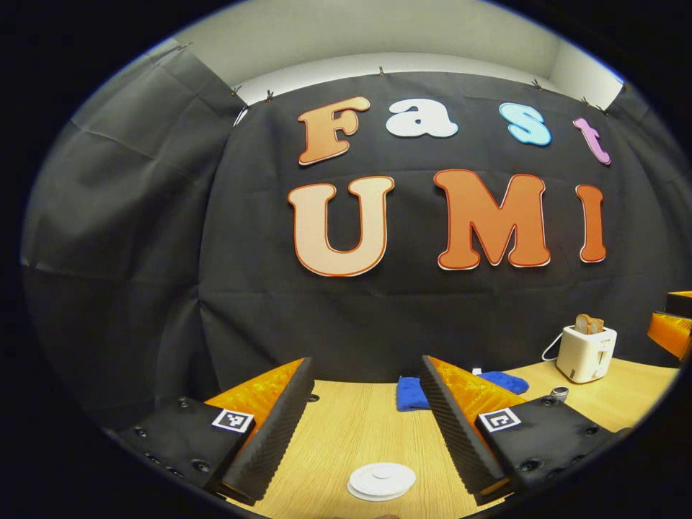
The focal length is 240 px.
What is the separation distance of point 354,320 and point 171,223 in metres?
0.637

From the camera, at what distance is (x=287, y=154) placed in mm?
721

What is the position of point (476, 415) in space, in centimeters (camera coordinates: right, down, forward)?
(5.1, 7.2, 6.1)

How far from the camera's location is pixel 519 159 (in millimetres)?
534

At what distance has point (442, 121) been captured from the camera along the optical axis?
608 millimetres

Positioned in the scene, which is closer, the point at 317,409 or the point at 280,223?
the point at 317,409

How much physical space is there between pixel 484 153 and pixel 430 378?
75.9cm

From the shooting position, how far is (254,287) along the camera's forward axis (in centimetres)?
67.2

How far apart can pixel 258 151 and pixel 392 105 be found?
52.8 cm

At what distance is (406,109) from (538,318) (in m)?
0.884

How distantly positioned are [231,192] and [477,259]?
0.824m

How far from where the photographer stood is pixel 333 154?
0.678m

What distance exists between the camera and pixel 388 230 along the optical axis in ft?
2.015

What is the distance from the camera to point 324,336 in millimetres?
636

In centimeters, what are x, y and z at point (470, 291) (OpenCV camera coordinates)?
(33.9, 9.9, 56.1)

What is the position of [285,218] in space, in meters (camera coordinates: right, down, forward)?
(-0.191, -0.146, 0.692)

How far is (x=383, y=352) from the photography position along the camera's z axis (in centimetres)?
60.2

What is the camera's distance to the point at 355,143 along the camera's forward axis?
0.665m

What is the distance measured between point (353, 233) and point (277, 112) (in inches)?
27.90
